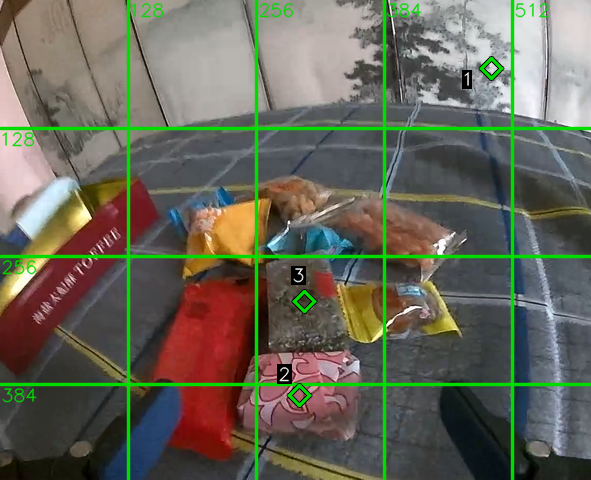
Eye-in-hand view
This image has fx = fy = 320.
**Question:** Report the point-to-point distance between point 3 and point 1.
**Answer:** They're about 100.8 centimeters apart.

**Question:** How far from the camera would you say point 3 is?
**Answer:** Roughly 15.6 centimeters.

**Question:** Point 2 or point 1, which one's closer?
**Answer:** Point 2 is in front.

